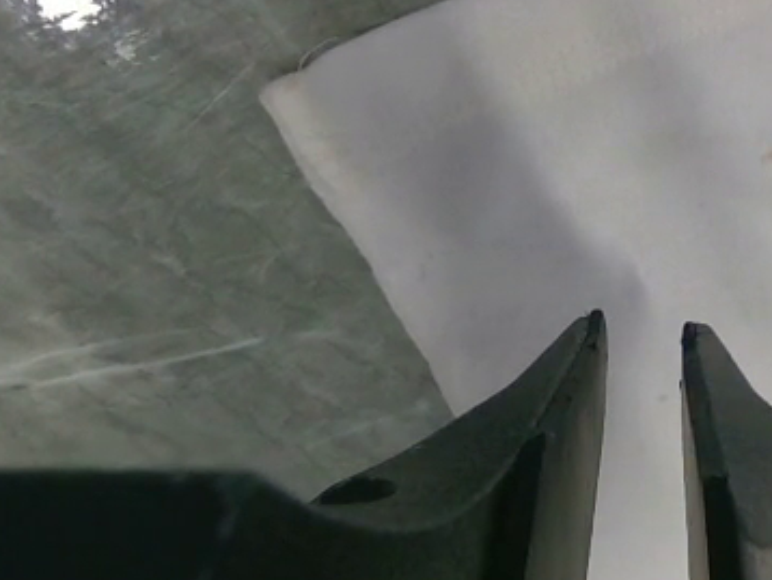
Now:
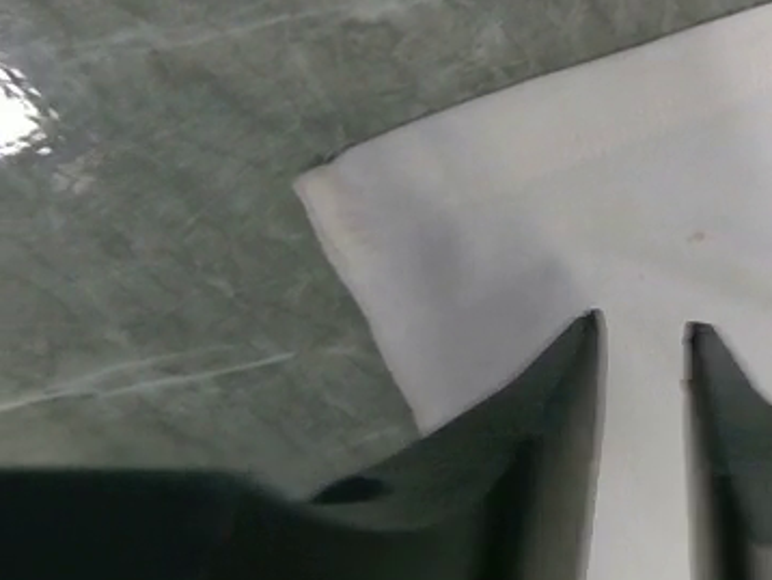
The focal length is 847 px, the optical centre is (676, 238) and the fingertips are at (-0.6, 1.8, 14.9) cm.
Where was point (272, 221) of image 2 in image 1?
[226, 185]
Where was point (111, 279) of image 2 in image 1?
[31, 254]
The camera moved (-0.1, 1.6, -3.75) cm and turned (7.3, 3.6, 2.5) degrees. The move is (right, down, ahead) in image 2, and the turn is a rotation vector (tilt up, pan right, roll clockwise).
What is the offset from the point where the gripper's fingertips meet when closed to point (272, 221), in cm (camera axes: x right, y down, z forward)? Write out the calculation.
Match in image 1: (226, 185)
Lens distortion: small
With the camera's turn undone = (226, 185) rotated by (-7.3, -3.6, -2.5) degrees = (155, 315)
Disparity in x = 155 − 272 = -117 px
Pixels from centre = 155 − 676 = -521 px
Depth = (focal length × move right − pixels from centre × move ahead) ÷ disparity = (847 × (-0.1) − (-521) × (-3.75)) ÷ (-117) = (-84.7 − 1953.75) ÷ (-117) = -2038.45 ÷ (-117) = 17.4 cm
Right of the camera = (x − centre x) × depth ÷ focal length = (272 − 676) × 17.4 ÷ 847 = -8.3 cm
Down from the camera = (y − centre y) × depth ÷ focal length = (221 − 238) × 17.4 ÷ 847 = -0.3 cm
From the fingertips = (right, down, depth) − fingertips = (-8.3, -0.3, 17.4) − (-0.6, 1.8, 14.9) = (-7.7, -2.1, 2.5) cm
Between the fingers? no
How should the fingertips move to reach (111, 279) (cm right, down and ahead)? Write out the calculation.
Match in image 1: (31, 254)
Lens distortion: small
With the camera's turn undone = (31, 254) rotated by (-7.3, -3.6, -2.5) degrees = (-63, 398)
Disparity in x = -63 − 111 = -174 px
Pixels from centre = -63 − 676 = -739 px
Depth = (focal length × move right − pixels from centre × move ahead) ÷ disparity = (847 × (-0.1) − (-739) × (-3.75)) ÷ (-174) = (-84.7 − 2771.25) ÷ (-174) = -2855.95 ÷ (-174) = 16.4 cm
Right of the camera ≈ -11.1 cm
Down from the camera ≈ 0.8 cm
From the fingertips = (right, down, depth) − fingertips = (-11.1, 0.8, 16.4) − (-0.6, 1.8, 14.9) = (-10.5, -1.0, 1.5) cm
Between the fingers? no
